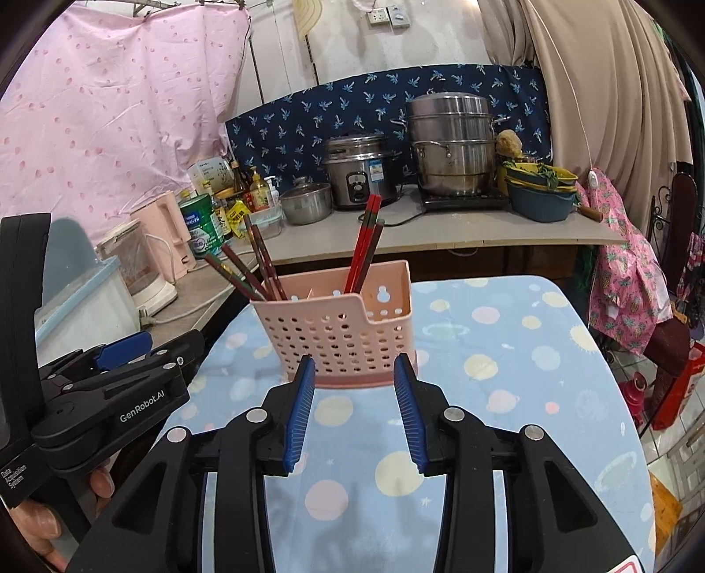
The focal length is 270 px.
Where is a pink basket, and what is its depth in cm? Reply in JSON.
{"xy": [353, 335], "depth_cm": 30.7}
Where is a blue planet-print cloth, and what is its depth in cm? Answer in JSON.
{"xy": [510, 353], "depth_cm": 33.8}
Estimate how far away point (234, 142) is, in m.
1.08
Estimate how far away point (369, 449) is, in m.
0.27
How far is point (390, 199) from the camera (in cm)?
92.7
